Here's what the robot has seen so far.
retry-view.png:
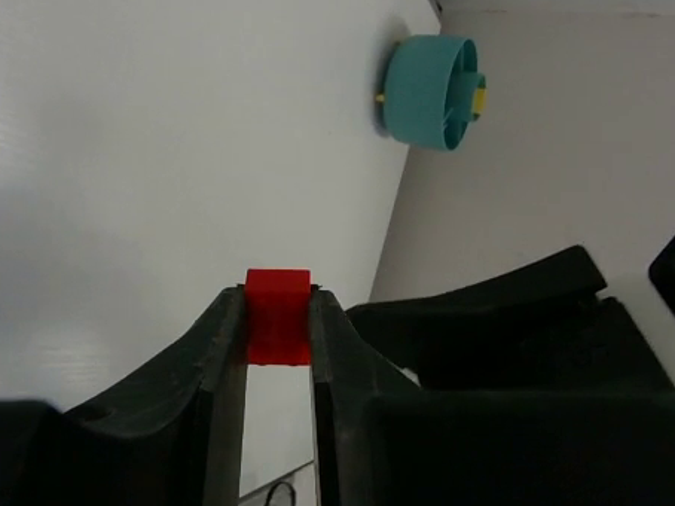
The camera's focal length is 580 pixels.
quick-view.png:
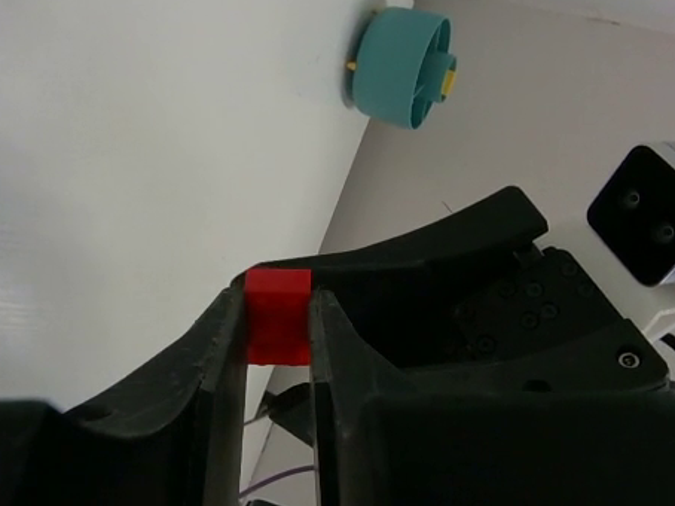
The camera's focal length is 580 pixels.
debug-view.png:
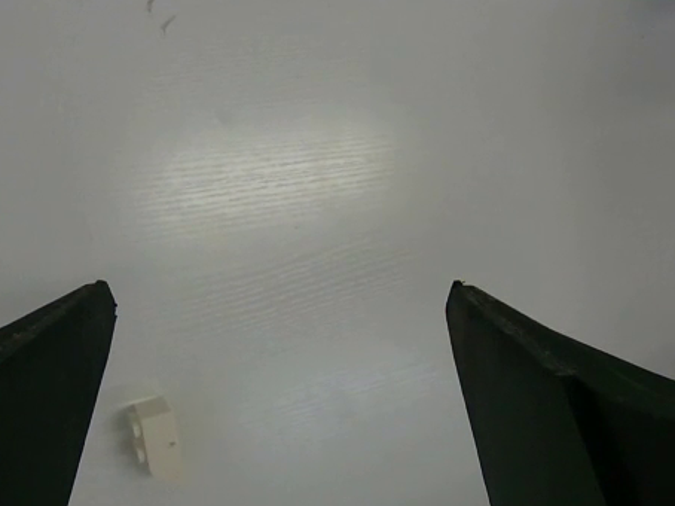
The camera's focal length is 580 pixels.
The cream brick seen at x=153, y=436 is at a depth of 345 mm.
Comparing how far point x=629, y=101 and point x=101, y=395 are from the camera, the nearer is point x=101, y=395.
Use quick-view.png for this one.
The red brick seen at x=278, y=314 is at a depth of 141 mm.
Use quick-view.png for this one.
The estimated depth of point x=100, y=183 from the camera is 385 mm.
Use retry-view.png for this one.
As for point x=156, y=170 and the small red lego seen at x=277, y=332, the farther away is point x=156, y=170.
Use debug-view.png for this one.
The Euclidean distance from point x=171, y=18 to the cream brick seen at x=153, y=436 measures 262 mm.
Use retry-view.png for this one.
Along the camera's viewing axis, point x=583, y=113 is 896 mm out.
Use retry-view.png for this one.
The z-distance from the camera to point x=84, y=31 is 336 mm.
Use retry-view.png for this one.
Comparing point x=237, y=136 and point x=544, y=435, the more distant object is point x=237, y=136.
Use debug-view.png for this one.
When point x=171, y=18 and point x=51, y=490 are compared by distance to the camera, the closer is point x=51, y=490.
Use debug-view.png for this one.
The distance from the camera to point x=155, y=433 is 346 mm.
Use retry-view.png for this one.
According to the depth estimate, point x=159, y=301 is 464 mm from the camera.
